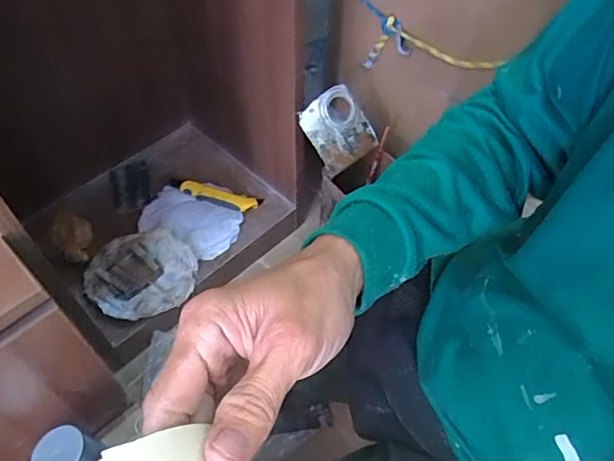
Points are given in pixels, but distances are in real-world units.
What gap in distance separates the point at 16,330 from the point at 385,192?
1.286 ft

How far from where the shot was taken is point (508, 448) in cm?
35.3

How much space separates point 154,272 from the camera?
84.4 centimetres

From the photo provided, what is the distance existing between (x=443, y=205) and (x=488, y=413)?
0.511 feet

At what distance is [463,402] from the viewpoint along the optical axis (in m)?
0.38

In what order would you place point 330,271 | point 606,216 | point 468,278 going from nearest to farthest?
1. point 330,271
2. point 606,216
3. point 468,278

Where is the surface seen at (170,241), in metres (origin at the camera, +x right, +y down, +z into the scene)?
(-0.234, 0.019, 0.880)

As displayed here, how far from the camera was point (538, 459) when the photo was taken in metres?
0.34

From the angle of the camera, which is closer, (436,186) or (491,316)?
(436,186)

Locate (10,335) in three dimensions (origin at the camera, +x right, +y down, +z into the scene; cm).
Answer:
(-28.4, 10.0, 48.9)

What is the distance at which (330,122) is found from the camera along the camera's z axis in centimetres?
77.2

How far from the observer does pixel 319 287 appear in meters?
0.24

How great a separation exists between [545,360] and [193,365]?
0.785 ft

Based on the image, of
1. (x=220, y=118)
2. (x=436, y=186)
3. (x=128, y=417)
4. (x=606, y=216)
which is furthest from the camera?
(x=220, y=118)

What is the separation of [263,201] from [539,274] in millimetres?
679

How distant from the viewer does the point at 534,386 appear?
1.124ft

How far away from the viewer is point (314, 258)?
0.26 metres

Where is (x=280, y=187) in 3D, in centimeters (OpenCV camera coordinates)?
(-5.4, -8.6, 103.1)

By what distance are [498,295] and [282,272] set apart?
0.21 metres

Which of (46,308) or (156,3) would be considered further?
(156,3)

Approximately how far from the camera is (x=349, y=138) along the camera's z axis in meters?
0.79

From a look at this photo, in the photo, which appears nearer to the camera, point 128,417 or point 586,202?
point 586,202

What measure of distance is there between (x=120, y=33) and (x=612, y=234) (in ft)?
2.85
